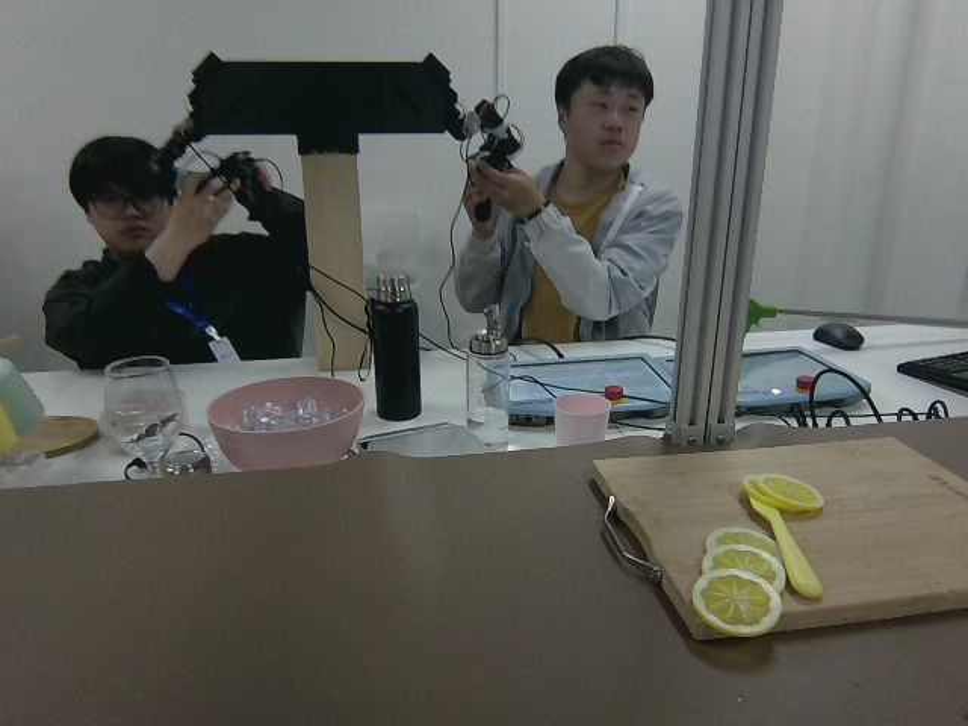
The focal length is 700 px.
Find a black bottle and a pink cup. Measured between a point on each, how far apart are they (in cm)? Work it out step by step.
Black bottle: pixel (395, 318), depth ≈ 94.3 cm
Pink cup: pixel (580, 412), depth ≈ 88.3 cm
Offset in the image plane ≈ 26.9 cm
Depth offset = 94.3 − 88.3 = 6.0 cm
Distance = √(offset in the image plane² + depth offset²) = √(26.9² + 6.0²) = 27.6 cm
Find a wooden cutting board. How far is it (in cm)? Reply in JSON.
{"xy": [885, 545], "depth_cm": 50.8}
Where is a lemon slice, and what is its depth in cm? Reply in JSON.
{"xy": [734, 601], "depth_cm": 44.7}
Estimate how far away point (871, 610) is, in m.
0.464
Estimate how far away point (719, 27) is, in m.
0.580
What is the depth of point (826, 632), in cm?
45.3
